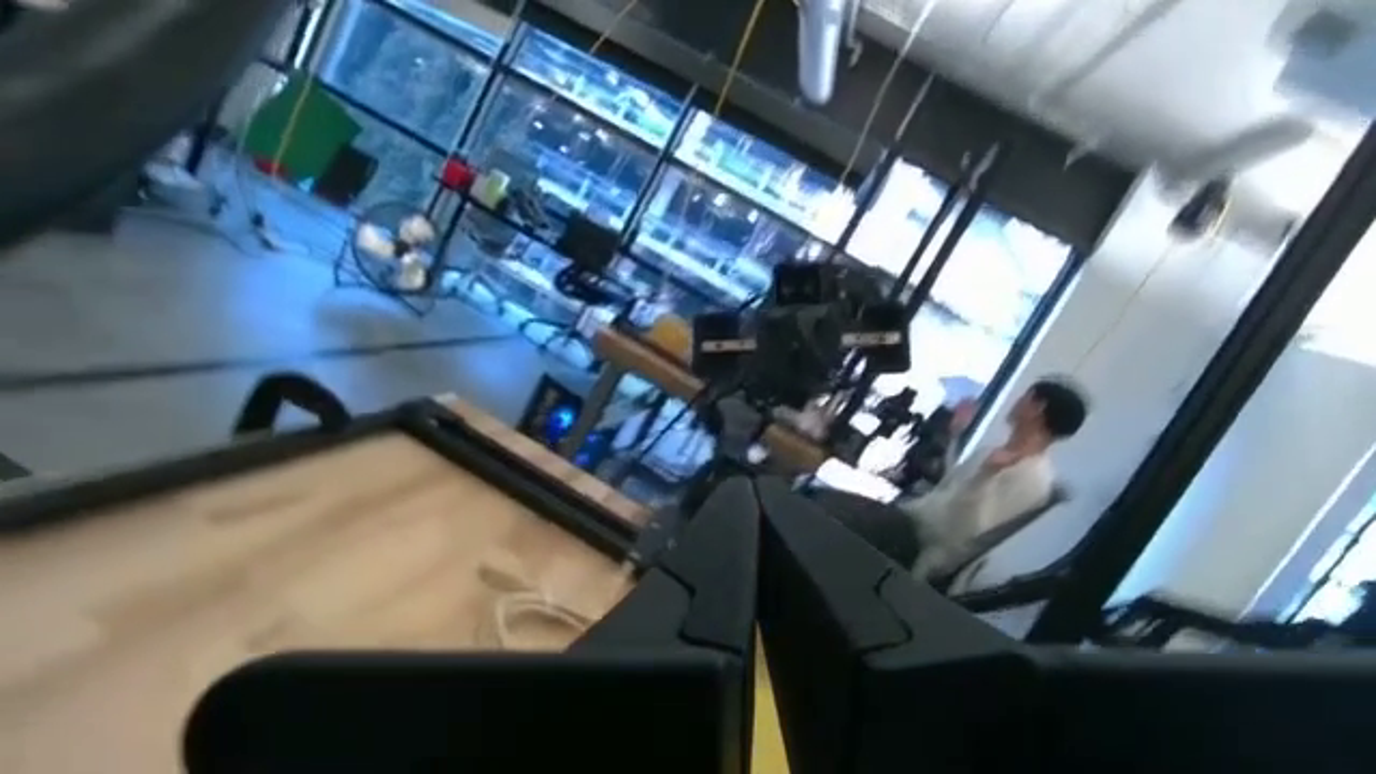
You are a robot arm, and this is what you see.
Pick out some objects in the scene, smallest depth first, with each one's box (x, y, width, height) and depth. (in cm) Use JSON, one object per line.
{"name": "wooden workbench", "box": [0, 398, 643, 376], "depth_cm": 39.0}
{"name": "black office chair", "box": [232, 372, 121, 67], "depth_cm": 67.7}
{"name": "wooden workbench", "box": [559, 327, 271, 148], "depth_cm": 210.8}
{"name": "white fan", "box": [353, 202, 83, 90], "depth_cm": 436.3}
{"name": "computer monitor", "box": [555, 213, 66, 60], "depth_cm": 474.1}
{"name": "black office chair", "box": [518, 215, 116, 135], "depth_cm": 474.3}
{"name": "green panel", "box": [245, 73, 116, 108], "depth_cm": 477.3}

